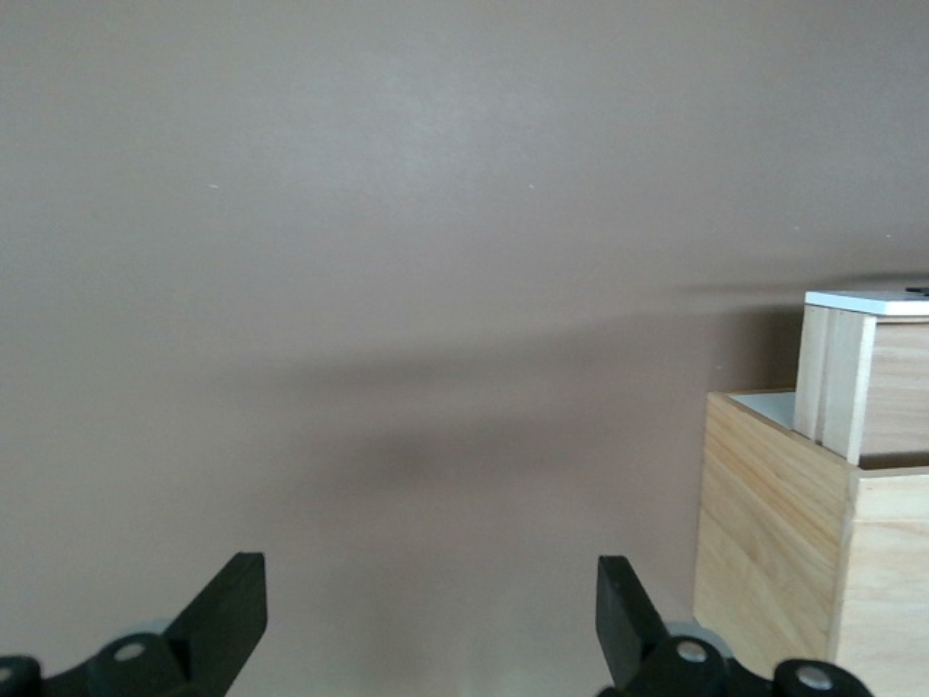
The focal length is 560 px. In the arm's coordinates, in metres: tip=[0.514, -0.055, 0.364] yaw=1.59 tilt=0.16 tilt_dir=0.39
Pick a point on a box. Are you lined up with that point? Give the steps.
Box: at (862, 378)
Going straight down, the gripper lands at: (433, 328)
Gap right in the image ~ 0.292 m
Gap up in the image ~ -0.013 m
Image right, in the arm's axes = (cos(yaw), sin(yaw)) = (cos(1.59), sin(1.59)) = (-0.019, 1.000)
Image up, in the arm's axes = (-sin(yaw), cos(yaw)) = (-1.000, -0.019)
Move = gap right * image right + gap up * image up = 0.292 * (-0.019, 1.000) + (-0.013) * (-1.000, -0.019) = (0.007, 0.292) m
Target = tip + move = (0.514, -0.055) + (0.007, 0.292) = (0.521, 0.237) m
Distance to move = sqrt(0.007**2 + 0.292**2) = 0.292 m
Lined up (within 0.02 m)? 0.292 >= 0.02, so no
